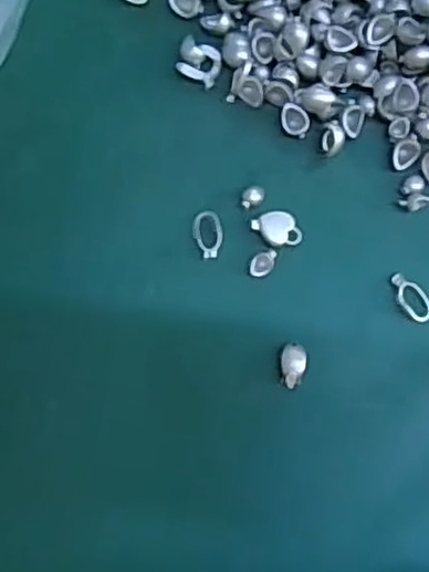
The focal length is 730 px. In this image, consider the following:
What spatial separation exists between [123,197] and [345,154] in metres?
0.088

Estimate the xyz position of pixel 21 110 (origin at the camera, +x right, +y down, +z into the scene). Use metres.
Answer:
(-0.075, -0.069, 0.284)

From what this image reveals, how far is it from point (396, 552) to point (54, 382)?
0.442 ft

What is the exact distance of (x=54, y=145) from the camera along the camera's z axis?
28.4 centimetres

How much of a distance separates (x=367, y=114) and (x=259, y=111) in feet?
0.139

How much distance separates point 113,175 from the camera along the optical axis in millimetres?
282

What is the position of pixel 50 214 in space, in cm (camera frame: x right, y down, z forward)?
(-6.3, -2.8, 28.2)

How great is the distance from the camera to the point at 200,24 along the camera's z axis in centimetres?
28.5

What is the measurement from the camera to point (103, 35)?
0.286 meters

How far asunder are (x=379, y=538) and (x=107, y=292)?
0.131 metres

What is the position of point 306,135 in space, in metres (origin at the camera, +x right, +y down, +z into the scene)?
(0.036, -0.058, 0.279)

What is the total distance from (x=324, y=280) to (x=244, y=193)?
0.145 feet

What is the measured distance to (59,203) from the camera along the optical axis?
0.283 meters

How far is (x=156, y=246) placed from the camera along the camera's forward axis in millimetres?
277

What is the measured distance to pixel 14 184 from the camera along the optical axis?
0.282m

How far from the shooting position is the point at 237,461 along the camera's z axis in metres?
0.267

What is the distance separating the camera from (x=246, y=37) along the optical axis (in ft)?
0.922

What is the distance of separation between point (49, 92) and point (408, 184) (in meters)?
0.144
